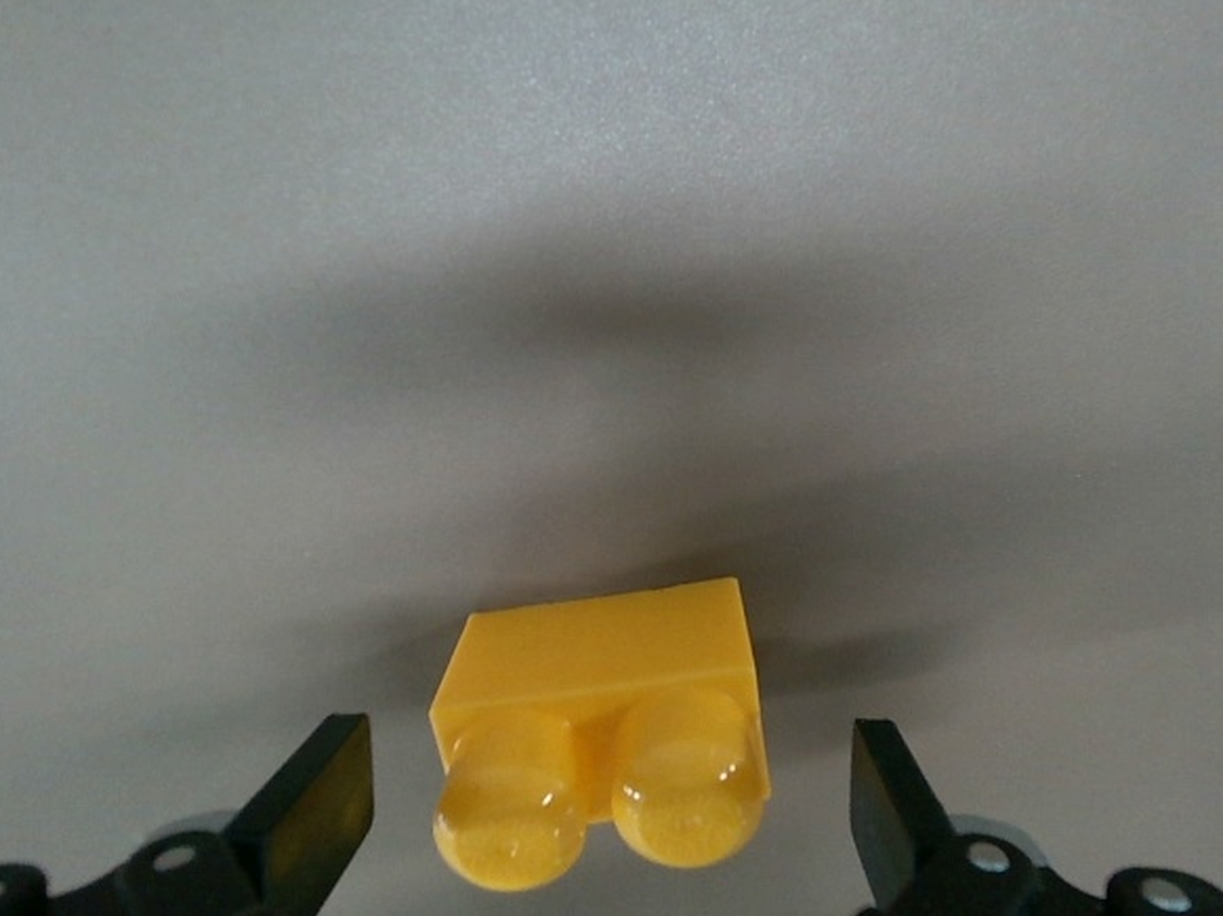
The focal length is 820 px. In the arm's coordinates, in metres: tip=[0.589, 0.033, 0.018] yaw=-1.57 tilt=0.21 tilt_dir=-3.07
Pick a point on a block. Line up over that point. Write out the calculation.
Block: pixel (583, 713)
Going straight down, the gripper lands at: (615, 737)
Gap right in the picture ≈ -0.005 m
Gap up in the picture ≈ 0.012 m
Picture right, in the arm's axes = (cos(yaw), sin(yaw)) = (cos(-1.57), sin(-1.57)) = (0.001, -1.000)
Picture up, in the arm's axes = (-sin(yaw), cos(yaw)) = (1.000, 0.001)
Move = gap right × picture right + gap up × picture up = -0.005 × (0.001, -1.000) + 0.012 × (1.000, 0.001) = (0.012, 0.005) m
Goal = tip + move = (0.589, 0.033) + (0.012, 0.005) = (0.601, 0.038) m
Length of the move = √(0.012² + 0.005²) = 0.013 m
Lined up before the move (within 0.02 m)? 0.013 < 0.02, so yes
